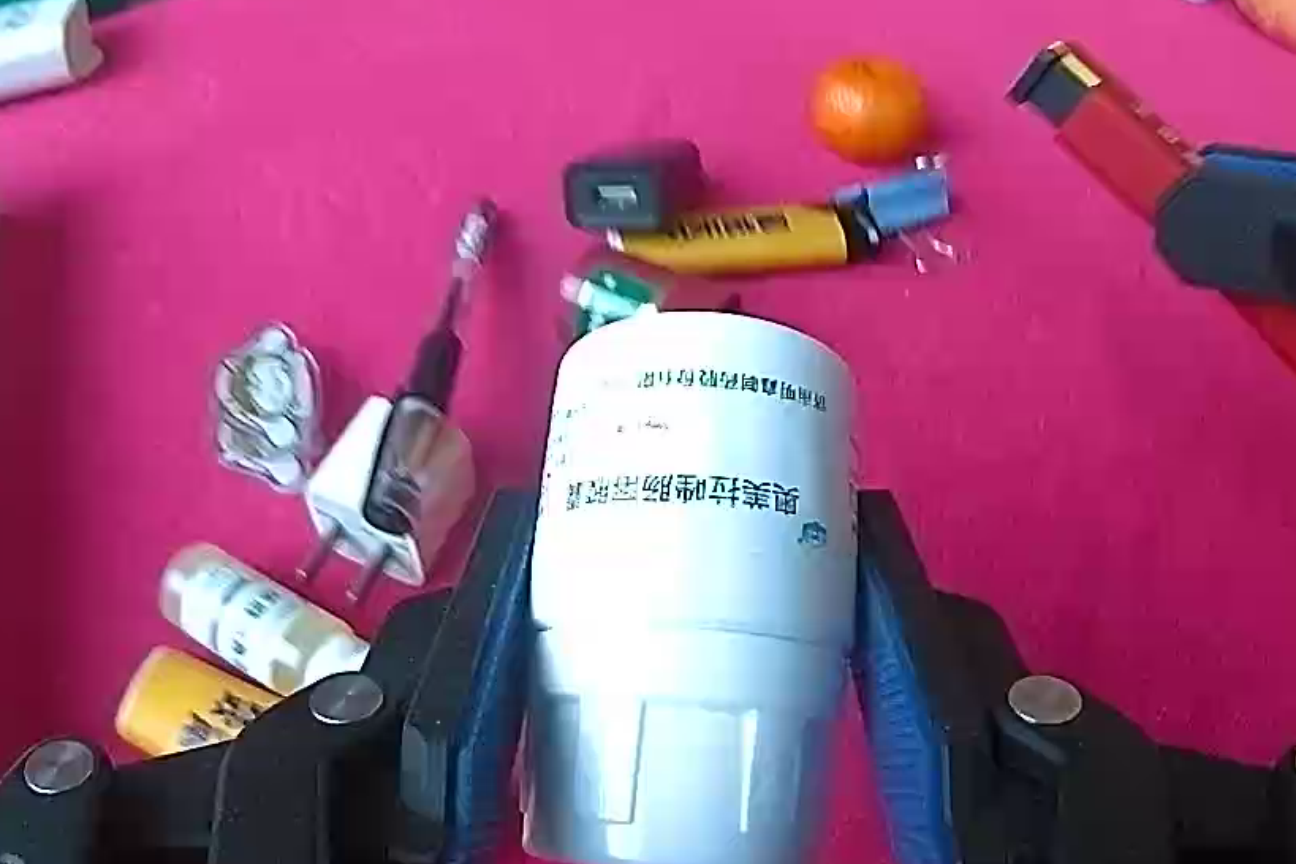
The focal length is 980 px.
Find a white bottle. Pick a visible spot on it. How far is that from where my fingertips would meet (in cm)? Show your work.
Where the fingertips would meet: pixel (684, 541), depth ≈ 13.1 cm
White bottle: pixel (693, 519), depth ≈ 9.2 cm
Forward = object depth - fingertip depth = 9.2 - 13.1 = -3.9 cm
Right of the fingertips ≈ 0.1 cm
Down from the fingertips ≈ -1.2 cm
Total distance = sqrt(forward^2 + right^2 + down^2) = sqrt((-3.9)^2 + 0.1^2 + (-1.2)^2) = 4.1 cm
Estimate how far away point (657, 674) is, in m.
0.086
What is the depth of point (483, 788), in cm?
7.5
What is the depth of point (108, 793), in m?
0.064
